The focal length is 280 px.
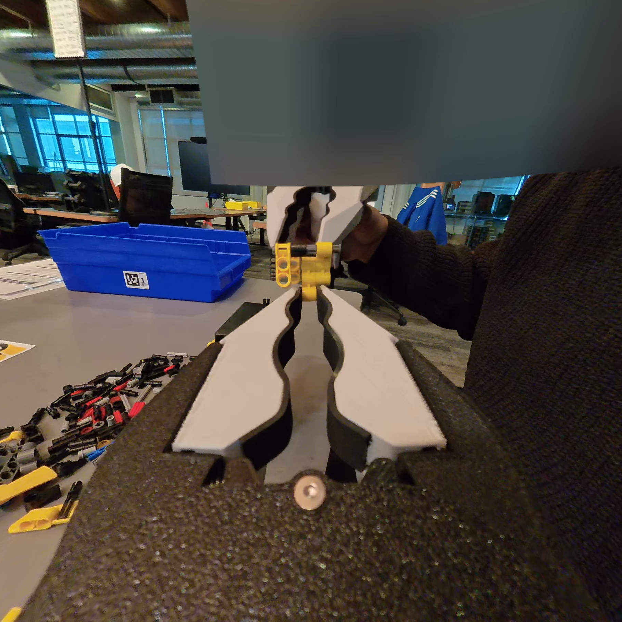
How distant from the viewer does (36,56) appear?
4488 mm

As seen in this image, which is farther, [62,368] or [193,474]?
[62,368]

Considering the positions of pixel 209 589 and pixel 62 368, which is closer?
pixel 209 589

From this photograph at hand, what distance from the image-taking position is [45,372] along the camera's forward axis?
0.279 m

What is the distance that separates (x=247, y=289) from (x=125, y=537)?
21.40 inches

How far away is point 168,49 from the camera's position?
4.197 meters

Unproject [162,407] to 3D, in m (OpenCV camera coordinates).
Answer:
(-0.039, 0.026, 0.072)

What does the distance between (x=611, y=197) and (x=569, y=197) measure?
1.32 inches

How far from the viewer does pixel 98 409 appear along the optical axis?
22.7 centimetres

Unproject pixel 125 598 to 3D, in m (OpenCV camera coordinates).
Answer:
(-0.027, 0.042, 0.039)

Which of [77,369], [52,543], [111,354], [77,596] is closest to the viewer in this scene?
[77,596]

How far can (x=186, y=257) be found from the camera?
448 mm

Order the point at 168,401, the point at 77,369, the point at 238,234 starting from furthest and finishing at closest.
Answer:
the point at 238,234
the point at 77,369
the point at 168,401

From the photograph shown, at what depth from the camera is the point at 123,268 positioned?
0.466 metres

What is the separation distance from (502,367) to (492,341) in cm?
2.8

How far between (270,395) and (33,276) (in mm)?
722

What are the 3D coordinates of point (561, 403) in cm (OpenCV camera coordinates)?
(15.7, 5.9, 17.2)

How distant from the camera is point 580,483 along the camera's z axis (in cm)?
14.4

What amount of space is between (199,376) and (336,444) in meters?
0.044

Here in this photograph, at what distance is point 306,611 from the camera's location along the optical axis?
0.125ft

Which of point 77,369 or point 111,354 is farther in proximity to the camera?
point 111,354

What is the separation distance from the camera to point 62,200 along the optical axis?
207.2 centimetres

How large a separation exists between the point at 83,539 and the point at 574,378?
0.237 meters
